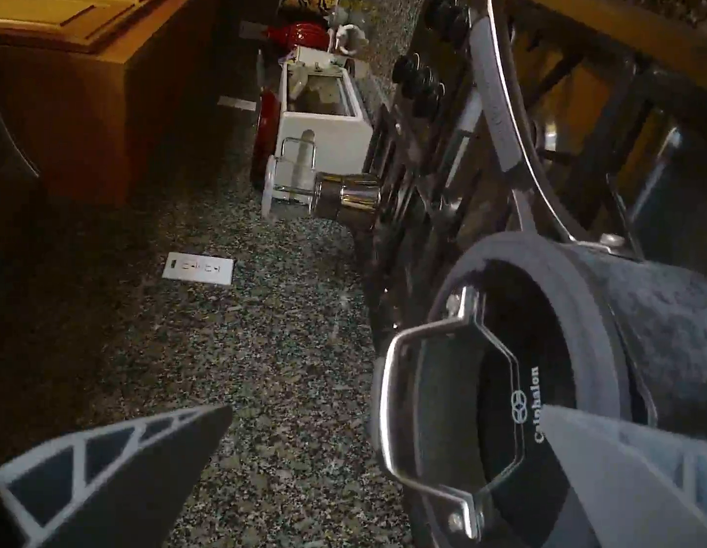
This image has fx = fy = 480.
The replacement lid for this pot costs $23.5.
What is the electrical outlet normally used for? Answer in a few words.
Plugging in electrical appliances
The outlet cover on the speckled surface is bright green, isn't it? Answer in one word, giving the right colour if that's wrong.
White
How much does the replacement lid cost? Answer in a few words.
It costs $23.5
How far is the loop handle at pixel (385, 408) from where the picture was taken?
7.3 inches
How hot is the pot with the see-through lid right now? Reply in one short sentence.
I can't tell the pot's temperature from a photo.
